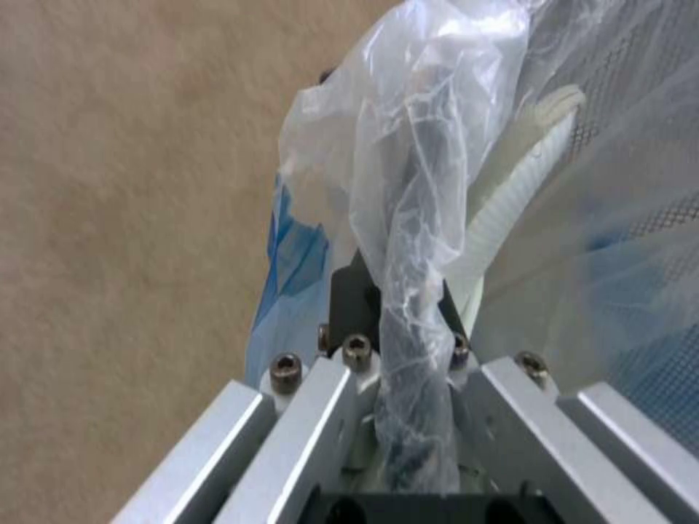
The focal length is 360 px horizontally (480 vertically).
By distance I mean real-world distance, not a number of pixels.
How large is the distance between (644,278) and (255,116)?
0.418m

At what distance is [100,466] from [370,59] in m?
0.335

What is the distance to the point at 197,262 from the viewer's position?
376 mm

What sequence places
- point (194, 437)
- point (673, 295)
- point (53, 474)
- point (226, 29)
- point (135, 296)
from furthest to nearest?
point (226, 29) > point (135, 296) > point (53, 474) > point (673, 295) > point (194, 437)

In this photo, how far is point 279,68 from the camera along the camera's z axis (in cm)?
49.6

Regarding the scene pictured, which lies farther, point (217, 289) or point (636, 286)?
point (217, 289)

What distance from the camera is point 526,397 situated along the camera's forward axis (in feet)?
0.259

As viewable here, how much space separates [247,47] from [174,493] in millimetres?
506

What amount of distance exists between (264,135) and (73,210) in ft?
0.705

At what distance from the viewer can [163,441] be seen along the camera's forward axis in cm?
31.7

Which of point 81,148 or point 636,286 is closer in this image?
point 636,286

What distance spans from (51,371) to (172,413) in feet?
0.337

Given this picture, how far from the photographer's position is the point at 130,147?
38.6cm

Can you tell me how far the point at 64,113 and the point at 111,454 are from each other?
271mm

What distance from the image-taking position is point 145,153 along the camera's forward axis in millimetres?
389

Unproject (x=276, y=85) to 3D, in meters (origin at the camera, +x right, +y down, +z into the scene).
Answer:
(-0.100, -0.184, 0.485)

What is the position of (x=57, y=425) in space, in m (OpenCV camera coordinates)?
(-0.246, 0.102, 0.293)

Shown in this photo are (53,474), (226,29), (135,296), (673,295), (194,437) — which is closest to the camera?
(194,437)

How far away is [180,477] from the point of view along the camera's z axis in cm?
6.6

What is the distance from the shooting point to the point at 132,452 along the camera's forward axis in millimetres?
306

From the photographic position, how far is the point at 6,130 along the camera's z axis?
346 mm

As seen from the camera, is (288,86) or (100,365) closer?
(100,365)

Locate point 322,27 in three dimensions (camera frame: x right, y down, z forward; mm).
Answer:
(-43, -279, 554)
